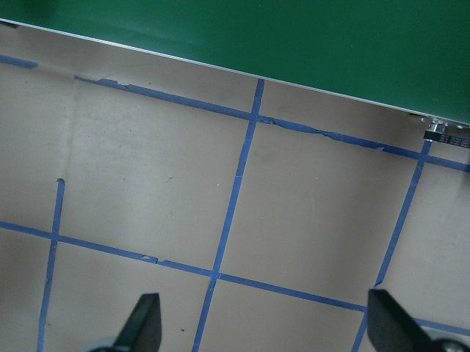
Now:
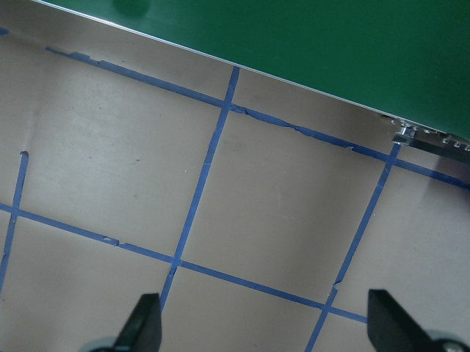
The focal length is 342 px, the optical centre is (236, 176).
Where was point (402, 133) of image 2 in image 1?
[433, 130]
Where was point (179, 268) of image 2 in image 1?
[218, 280]
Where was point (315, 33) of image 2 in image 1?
[341, 40]
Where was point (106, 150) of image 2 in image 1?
[139, 171]
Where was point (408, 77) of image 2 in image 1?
[438, 75]
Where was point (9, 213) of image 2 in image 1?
[49, 240]
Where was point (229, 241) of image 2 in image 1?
[266, 251]
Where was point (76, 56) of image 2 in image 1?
[104, 82]
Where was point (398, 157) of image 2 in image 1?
[430, 154]
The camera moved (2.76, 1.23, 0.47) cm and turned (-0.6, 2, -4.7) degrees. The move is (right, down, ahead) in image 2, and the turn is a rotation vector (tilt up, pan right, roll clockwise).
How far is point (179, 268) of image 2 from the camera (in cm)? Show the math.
Match in image 1: (218, 280)
Lens distortion: small
With the camera's turn undone = (218, 280) rotated by (0.6, -2, 4.7) degrees = (198, 274)
Parallax in x = 198 - 179 = 19 px
Pixels from centre = 198 - 236 = -38 px
Depth = (focal length × move right - pixels from centre × move ahead) / parallax = (342 × 2.76 - (-38) × 0.47) / 19 = (943.92 - (-17.86)) / 19 = 961.78 / 19 = 50.6 cm
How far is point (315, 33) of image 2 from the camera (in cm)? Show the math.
Match in image 1: (341, 40)
Lens distortion: small
With the camera's turn undone = (341, 40) rotated by (0.6, -2, 4.7) degrees = (339, 46)
Parallax in x = 339 - 315 = 24 px
Pixels from centre = 339 - 236 = 103 px
Depth = (focal length × move right - pixels from centre × move ahead) / parallax = (342 × 2.76 - 103 × 0.47) / 24 = (943.92 - 48.41) / 24 = 895.51 / 24 = 37.3 cm
